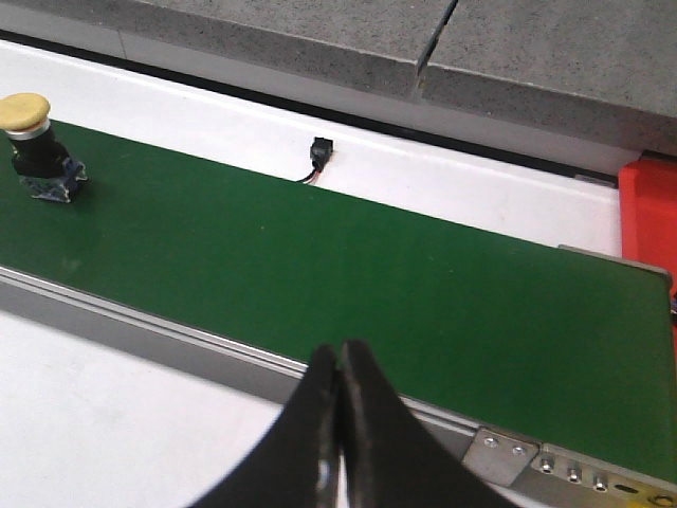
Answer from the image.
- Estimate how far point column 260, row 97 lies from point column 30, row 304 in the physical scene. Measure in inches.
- approximately 13.4 inches
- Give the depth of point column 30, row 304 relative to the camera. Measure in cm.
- approximately 38.4 centimetres
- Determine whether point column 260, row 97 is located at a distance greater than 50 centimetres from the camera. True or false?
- true
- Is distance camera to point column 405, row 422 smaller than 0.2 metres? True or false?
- true
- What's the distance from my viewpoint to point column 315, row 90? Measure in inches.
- approximately 22.4 inches
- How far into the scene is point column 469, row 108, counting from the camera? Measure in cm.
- approximately 50.4 centimetres
